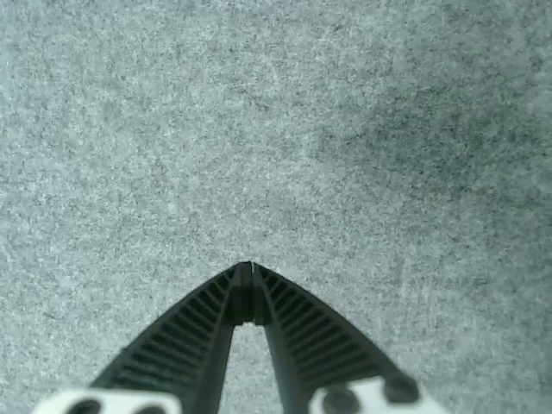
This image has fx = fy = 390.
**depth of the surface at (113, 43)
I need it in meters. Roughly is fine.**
0.24 m

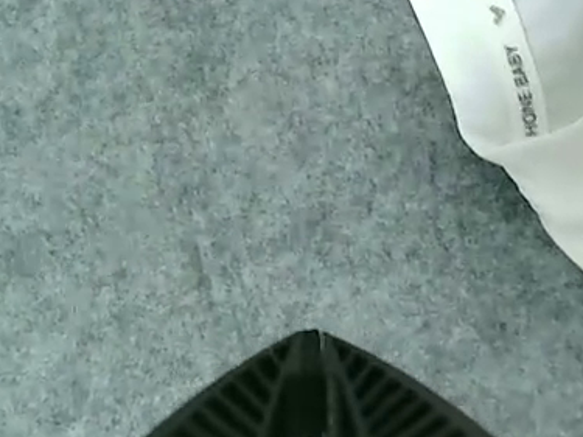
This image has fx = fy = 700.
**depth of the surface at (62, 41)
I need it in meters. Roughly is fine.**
0.25 m

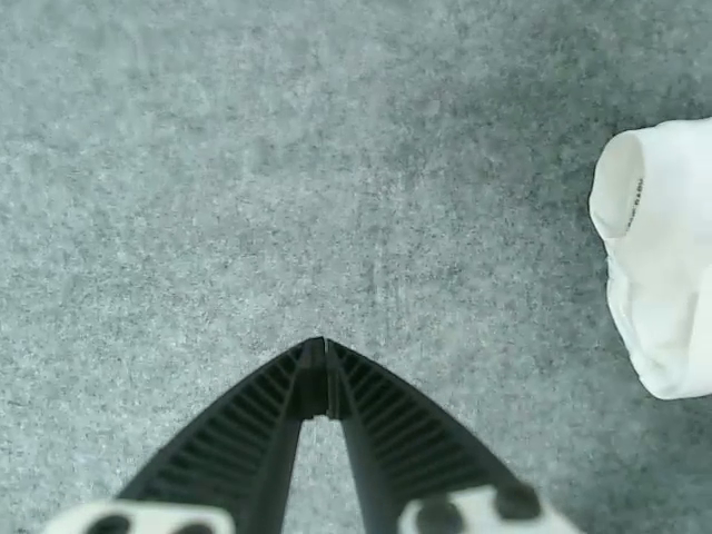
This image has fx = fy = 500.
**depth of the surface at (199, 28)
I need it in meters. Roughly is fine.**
0.26 m

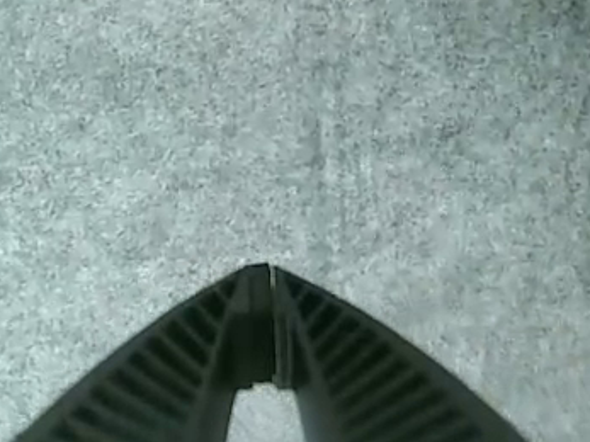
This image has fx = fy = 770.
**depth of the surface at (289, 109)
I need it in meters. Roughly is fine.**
0.24 m

